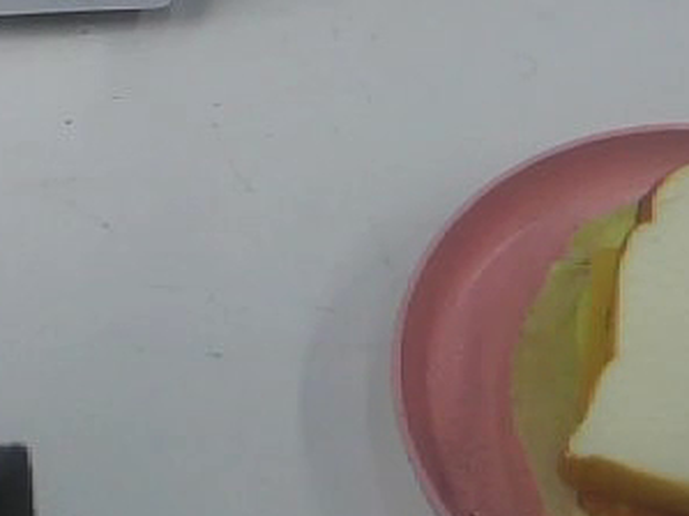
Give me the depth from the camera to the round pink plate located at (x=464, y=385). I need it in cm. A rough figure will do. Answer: 40 centimeters
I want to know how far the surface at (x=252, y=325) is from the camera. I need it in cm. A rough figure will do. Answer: 43 centimeters
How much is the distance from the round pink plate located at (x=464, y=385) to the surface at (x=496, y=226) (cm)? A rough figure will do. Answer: 6 centimeters
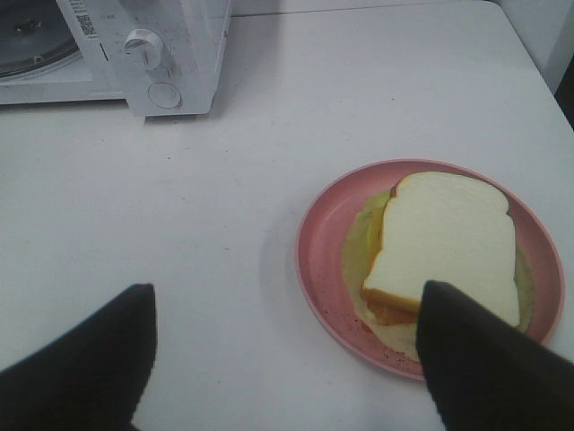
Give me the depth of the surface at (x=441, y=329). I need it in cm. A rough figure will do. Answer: 11 centimeters
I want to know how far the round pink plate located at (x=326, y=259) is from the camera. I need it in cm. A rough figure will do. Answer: 40 centimeters
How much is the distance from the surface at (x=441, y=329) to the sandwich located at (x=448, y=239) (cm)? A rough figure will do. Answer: 26 centimeters
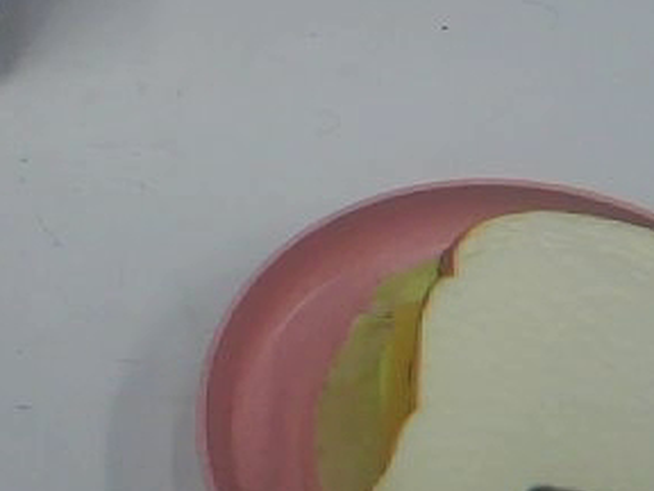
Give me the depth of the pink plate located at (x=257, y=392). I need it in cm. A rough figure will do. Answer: 41 centimeters
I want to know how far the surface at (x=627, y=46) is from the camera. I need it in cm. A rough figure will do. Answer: 55 centimeters
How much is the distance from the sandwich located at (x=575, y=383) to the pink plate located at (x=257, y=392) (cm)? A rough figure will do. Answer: 11 centimeters
